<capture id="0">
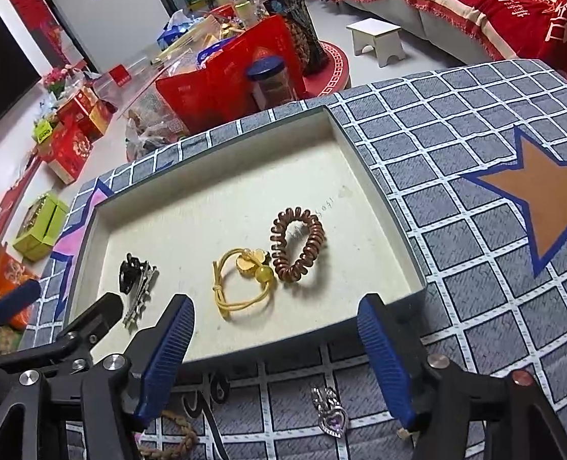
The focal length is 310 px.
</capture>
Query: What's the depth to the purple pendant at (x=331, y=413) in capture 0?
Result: 0.160 meters
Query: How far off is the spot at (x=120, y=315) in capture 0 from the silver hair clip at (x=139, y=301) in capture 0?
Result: 0.087 meters
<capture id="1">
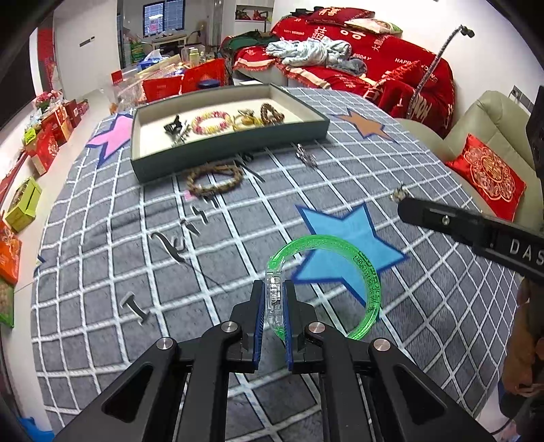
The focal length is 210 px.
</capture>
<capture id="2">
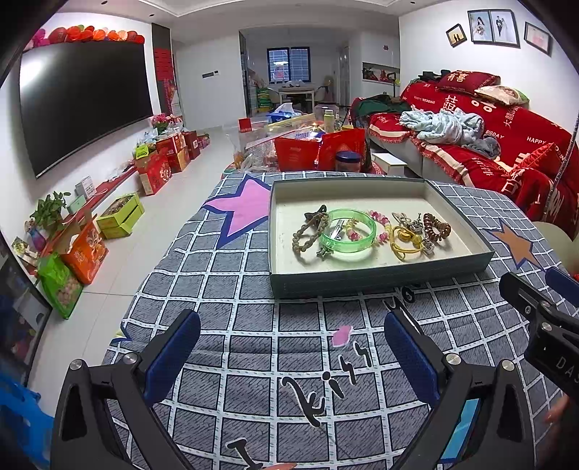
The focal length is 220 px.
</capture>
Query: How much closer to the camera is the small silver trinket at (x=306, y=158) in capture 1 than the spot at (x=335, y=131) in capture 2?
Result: 0.781 meters
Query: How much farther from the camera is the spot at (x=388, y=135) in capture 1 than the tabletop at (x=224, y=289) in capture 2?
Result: 0.147 meters
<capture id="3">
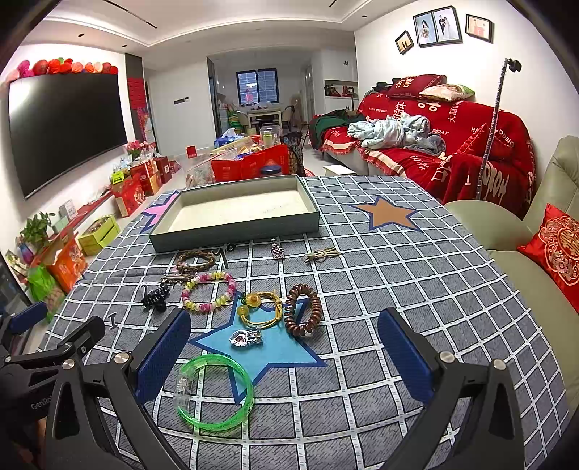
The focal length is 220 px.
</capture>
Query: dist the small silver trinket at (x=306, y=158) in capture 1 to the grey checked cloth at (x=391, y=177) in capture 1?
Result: 0.138 meters
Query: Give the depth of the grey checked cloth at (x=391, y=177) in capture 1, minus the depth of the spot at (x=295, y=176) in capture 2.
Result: -0.168 meters
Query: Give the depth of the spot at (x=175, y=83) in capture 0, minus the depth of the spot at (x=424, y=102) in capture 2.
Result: -1.192 meters
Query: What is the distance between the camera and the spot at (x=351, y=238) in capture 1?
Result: 0.204 meters
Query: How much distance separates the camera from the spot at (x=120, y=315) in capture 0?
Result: 0.170 meters
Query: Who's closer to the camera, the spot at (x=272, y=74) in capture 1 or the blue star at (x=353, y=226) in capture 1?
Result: the blue star at (x=353, y=226) in capture 1
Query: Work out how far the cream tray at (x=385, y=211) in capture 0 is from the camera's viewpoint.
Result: 0.206 meters
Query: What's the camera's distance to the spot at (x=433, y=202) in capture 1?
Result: 0.106 meters
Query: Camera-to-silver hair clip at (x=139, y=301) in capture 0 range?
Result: 0.252 meters
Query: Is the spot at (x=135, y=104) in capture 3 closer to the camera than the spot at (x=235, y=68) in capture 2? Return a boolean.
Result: true
